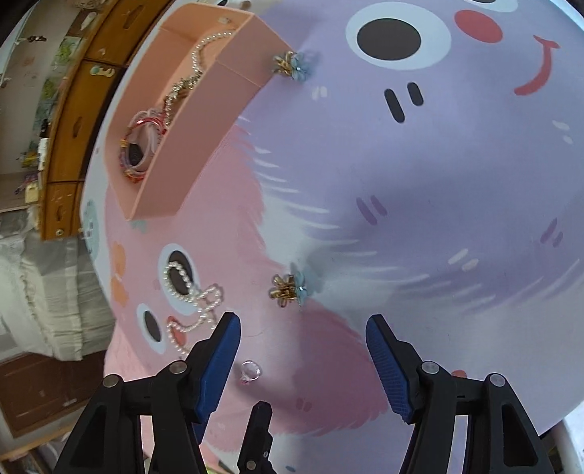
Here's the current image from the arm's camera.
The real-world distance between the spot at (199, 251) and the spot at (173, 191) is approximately 5.3 cm.
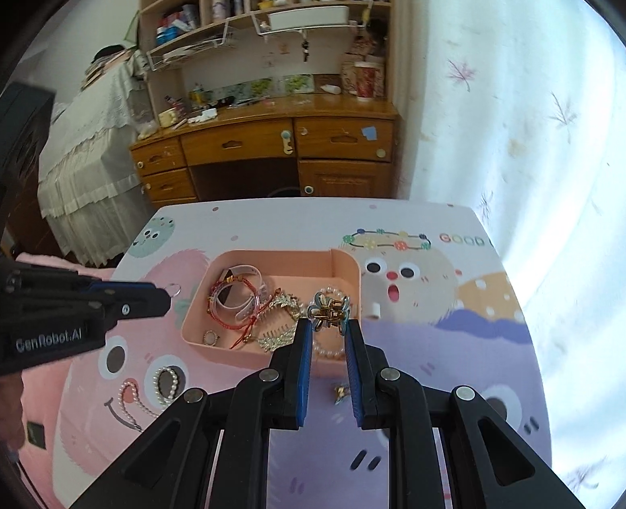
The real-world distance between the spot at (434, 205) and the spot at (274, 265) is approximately 30.9 cm.
